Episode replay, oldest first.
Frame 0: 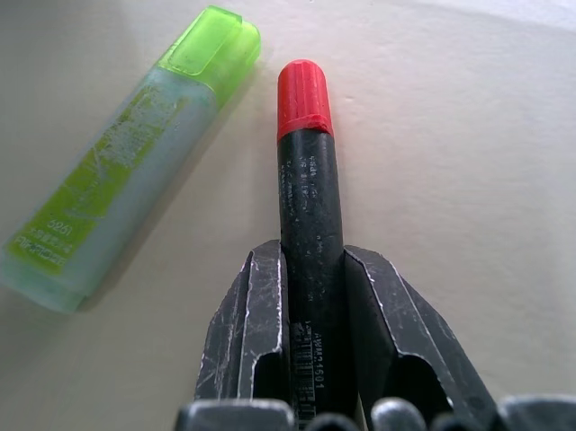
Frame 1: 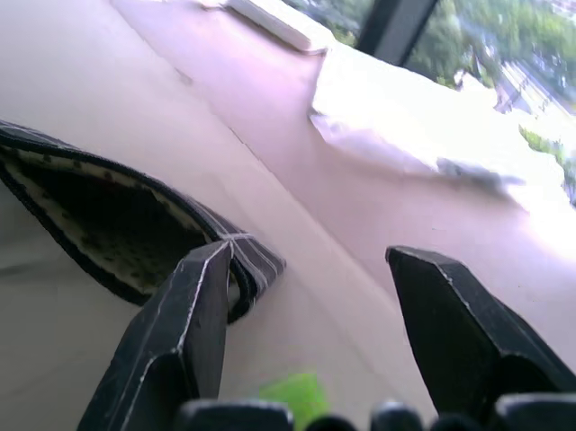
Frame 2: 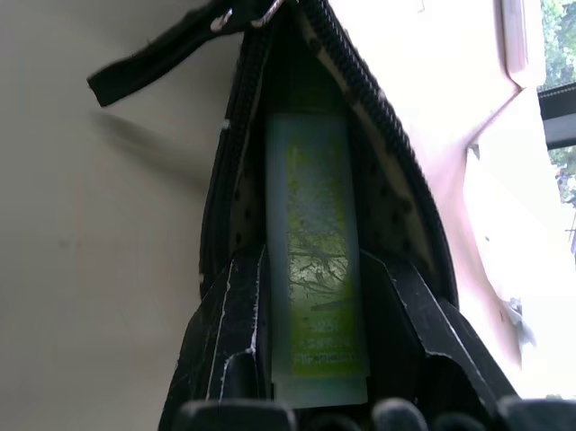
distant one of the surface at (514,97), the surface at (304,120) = The surface at (514,97)
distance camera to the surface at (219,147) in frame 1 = 29.6 cm
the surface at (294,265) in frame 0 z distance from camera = 8.6 cm
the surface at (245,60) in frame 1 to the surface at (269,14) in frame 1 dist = 12.4 cm
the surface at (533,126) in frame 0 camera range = 12.2 cm
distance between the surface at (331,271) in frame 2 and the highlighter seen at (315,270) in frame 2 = 0.4 cm
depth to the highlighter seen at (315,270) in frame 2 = 8.6 cm
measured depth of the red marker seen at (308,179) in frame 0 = 9.6 cm
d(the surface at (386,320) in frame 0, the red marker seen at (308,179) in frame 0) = 4.5 cm
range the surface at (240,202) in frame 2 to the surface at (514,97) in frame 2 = 46.8 cm
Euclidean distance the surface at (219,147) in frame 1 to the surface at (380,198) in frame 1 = 14.7 cm
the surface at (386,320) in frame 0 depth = 6.4 cm
